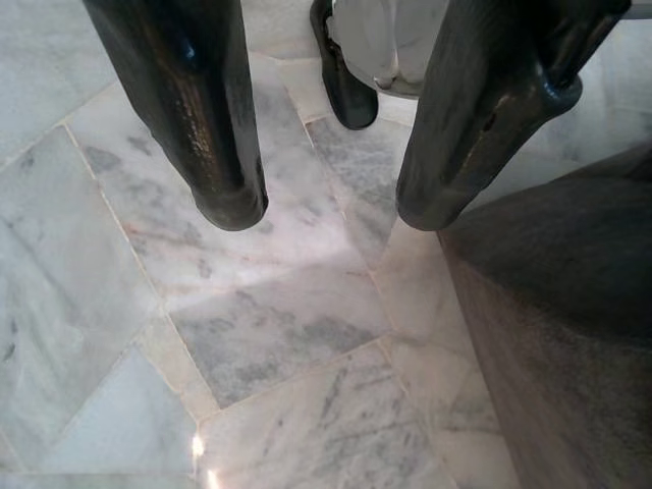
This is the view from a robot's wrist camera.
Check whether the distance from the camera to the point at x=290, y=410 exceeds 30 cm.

yes

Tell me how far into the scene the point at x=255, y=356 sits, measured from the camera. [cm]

64.6 cm

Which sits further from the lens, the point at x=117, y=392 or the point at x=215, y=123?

the point at x=117, y=392

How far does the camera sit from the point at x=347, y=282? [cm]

64.4 cm

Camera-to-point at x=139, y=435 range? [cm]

64.9 cm

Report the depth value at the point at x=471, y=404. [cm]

69.3 cm

